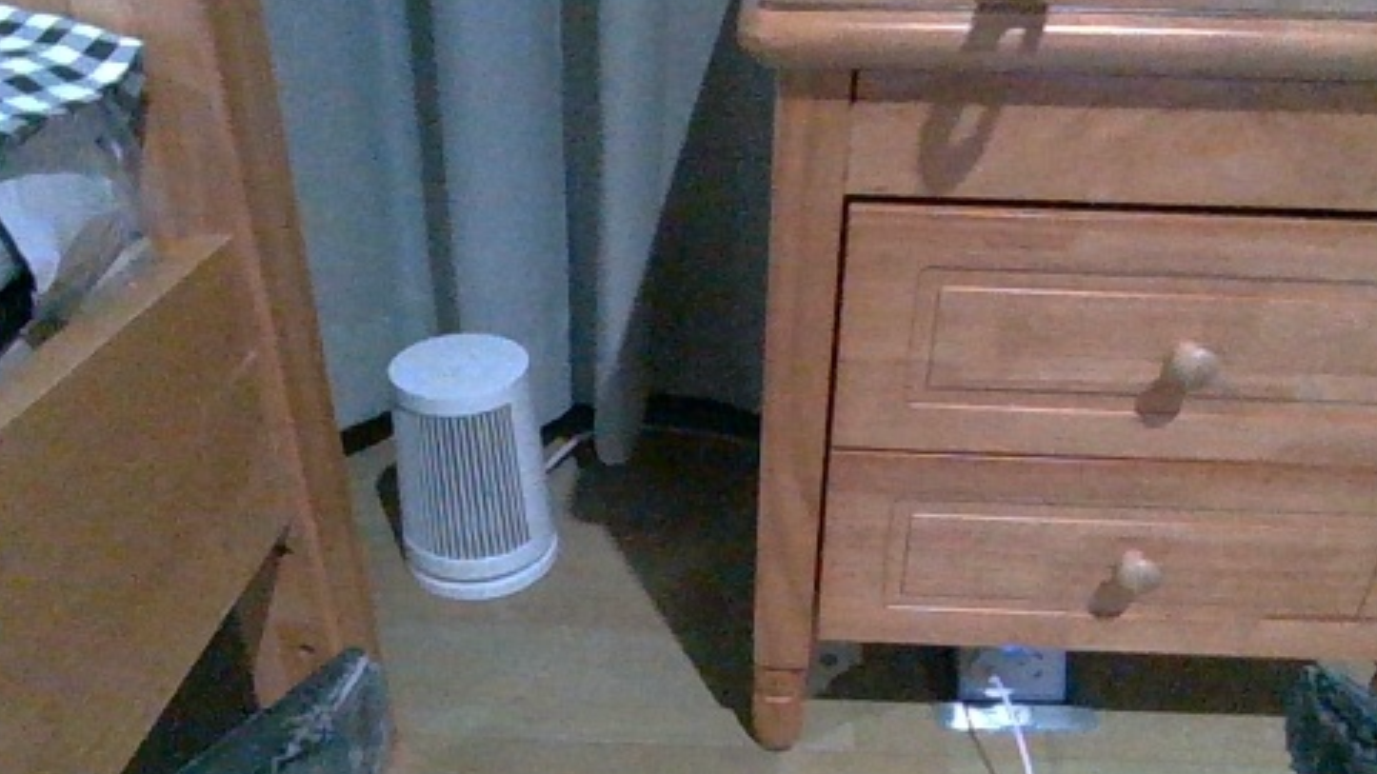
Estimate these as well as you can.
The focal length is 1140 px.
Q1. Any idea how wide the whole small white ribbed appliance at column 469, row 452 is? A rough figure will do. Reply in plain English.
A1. The whole small white ribbed appliance at column 469, row 452 is roughly 12 cm across.

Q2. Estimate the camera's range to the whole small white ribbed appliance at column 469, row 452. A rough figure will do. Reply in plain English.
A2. The whole small white ribbed appliance at column 469, row 452 lies at roughly 88 cm from the camera.

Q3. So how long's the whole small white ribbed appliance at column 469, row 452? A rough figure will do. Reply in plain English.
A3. At full length, the whole small white ribbed appliance at column 469, row 452 measures close to 22 cm.

